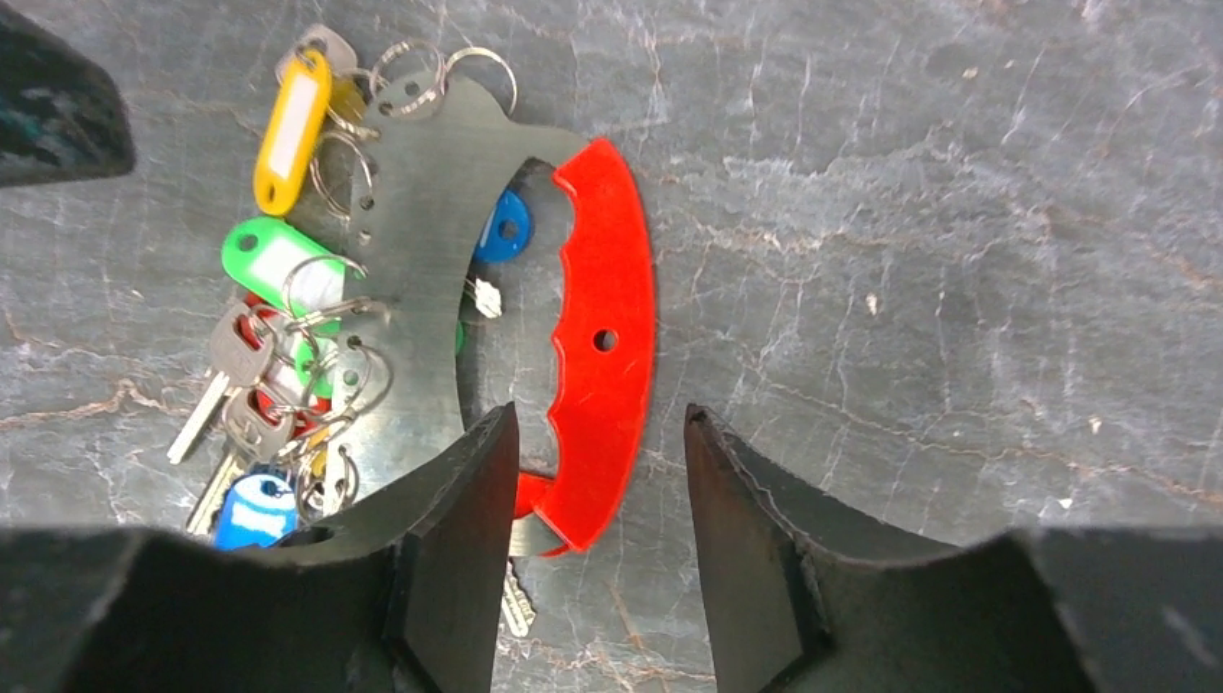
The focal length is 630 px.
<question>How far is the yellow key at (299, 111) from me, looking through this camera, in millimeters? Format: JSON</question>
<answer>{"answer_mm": 175}</answer>
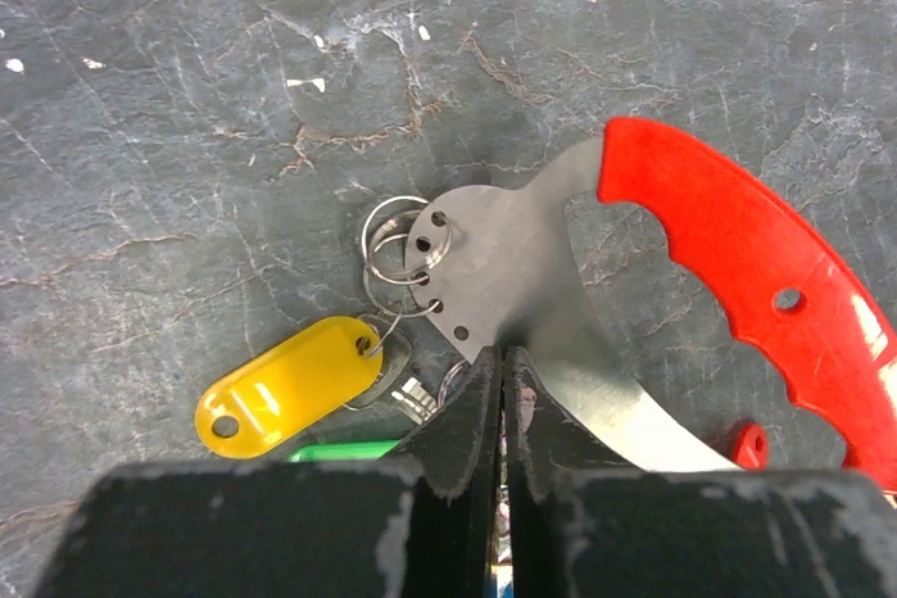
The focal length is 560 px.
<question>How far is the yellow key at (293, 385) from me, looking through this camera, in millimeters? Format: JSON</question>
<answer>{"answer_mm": 137}</answer>
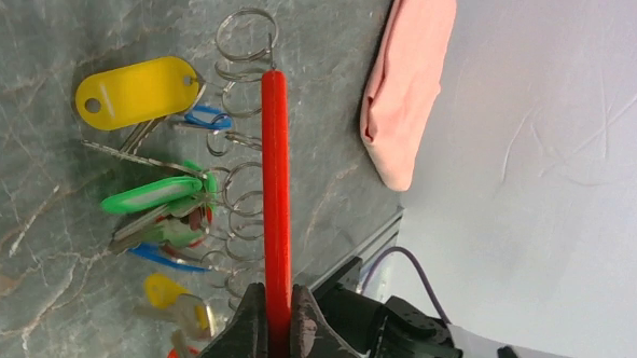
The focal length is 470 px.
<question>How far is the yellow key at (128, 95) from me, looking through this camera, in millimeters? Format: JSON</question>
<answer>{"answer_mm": 180}</answer>
